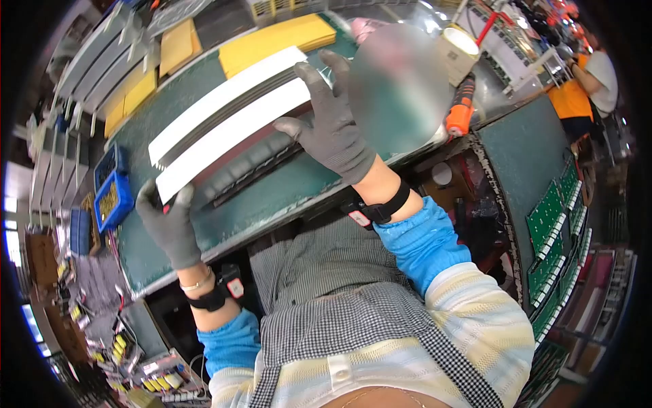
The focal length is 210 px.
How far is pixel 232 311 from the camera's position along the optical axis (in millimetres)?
298

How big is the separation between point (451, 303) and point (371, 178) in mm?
192

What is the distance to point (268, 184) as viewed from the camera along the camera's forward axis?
1.185 feet

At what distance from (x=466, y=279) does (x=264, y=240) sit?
42.7 cm

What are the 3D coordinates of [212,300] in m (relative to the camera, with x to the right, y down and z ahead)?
(-0.175, 0.156, 0.267)

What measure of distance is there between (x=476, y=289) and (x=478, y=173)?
2.155ft

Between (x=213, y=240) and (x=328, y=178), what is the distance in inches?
9.40

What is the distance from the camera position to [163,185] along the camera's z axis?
24.2 cm

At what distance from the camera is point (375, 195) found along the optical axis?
0.930 ft

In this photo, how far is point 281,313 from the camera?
0.265m

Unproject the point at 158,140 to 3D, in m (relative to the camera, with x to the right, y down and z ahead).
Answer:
(-0.277, -0.101, 0.255)

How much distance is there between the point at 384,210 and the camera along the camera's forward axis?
0.294 metres

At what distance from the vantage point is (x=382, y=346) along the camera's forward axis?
17.9cm

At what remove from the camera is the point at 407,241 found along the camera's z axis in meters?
0.290

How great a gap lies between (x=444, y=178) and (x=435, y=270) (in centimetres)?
64.9

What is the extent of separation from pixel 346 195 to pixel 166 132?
33.6 cm

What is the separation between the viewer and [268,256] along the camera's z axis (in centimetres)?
46.5

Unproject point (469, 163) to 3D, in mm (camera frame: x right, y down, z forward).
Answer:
(546, -142, 636)
